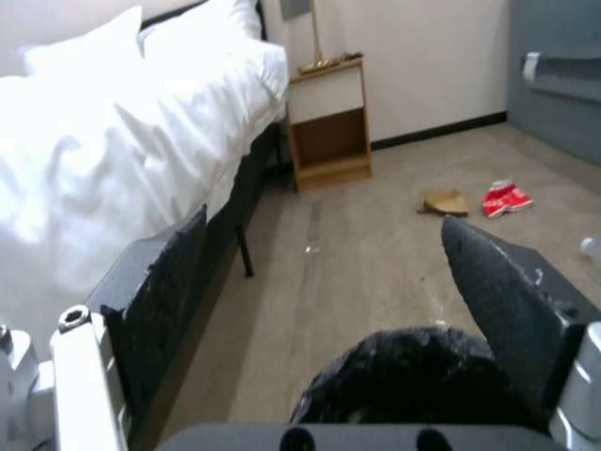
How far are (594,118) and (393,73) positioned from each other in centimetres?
94.1

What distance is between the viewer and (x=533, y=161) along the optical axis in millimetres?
1299

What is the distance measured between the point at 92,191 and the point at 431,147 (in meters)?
1.73

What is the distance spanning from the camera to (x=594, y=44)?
111.1cm

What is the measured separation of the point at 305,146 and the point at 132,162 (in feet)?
5.01

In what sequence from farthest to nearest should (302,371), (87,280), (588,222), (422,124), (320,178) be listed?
(422,124)
(320,178)
(588,222)
(302,371)
(87,280)

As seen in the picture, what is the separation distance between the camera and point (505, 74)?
1717 mm

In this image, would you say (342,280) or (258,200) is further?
(258,200)

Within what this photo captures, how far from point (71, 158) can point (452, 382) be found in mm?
443

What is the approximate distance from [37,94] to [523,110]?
1.94m

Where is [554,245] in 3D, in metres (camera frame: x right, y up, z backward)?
(0.731, -0.044, -0.863)

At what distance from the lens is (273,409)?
0.67 m

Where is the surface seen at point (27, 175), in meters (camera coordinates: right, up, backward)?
(-0.249, 0.034, -0.279)

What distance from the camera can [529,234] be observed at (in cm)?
92.8

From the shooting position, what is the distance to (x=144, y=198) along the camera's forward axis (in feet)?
1.36

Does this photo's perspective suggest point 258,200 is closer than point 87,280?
No

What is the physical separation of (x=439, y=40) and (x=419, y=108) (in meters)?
0.29

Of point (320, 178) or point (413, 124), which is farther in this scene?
point (413, 124)

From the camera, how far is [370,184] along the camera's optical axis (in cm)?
150.8

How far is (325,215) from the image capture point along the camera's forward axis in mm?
1359

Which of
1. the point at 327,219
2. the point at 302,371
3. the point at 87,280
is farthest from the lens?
the point at 327,219

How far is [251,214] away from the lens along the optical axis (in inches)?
61.76

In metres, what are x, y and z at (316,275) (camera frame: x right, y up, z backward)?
(0.058, -0.127, -1.016)
